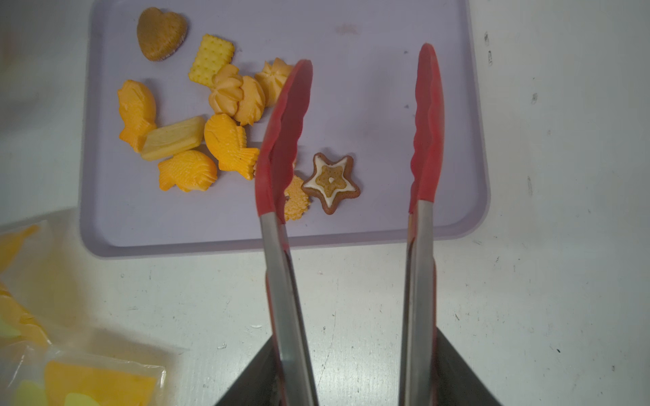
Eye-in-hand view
[INFO] estimated 3D distance, the surface at [575, 121] to the round cookie at [299, 201] (inches): 10.0
[INFO] the star at [331, 183] depth (inches): 8.2
[INFO] the round cookie at [299, 201] range from camera (inches): 8.3
